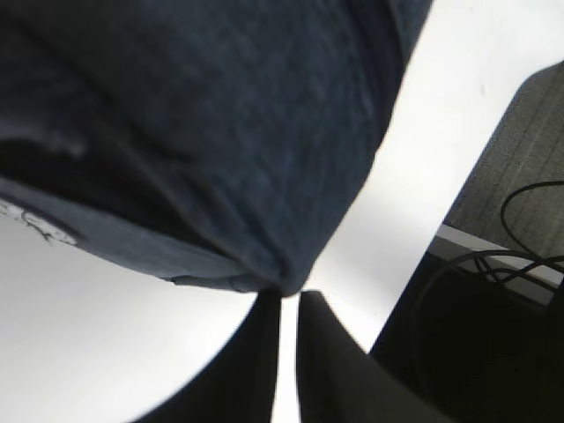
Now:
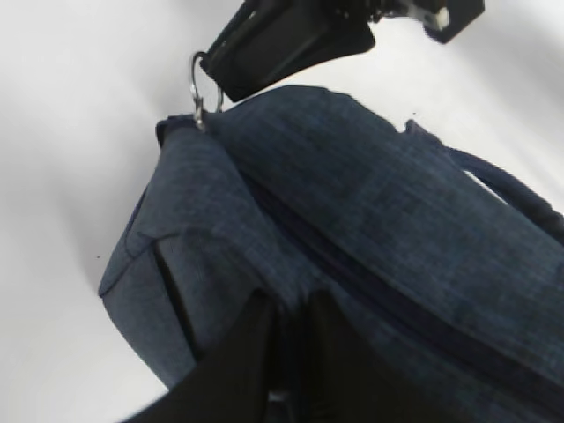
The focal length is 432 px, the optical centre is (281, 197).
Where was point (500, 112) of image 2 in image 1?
out of view
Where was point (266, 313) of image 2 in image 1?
on the gripper
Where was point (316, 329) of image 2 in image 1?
on the gripper
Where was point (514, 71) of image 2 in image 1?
out of view
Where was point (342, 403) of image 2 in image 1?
on the gripper
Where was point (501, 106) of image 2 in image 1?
out of view
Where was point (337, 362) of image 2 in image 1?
on the gripper
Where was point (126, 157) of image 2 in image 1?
out of view
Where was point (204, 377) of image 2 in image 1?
on the gripper
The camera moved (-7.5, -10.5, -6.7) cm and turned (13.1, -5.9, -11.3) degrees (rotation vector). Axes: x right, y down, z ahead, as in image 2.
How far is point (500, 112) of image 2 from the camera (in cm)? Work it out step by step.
Match in image 1: out of view, so can't triangulate
Depth: about 30.5 cm
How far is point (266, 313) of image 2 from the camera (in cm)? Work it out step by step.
Match in image 1: it moves with the camera, so can't triangulate
Depth: about 10.1 cm
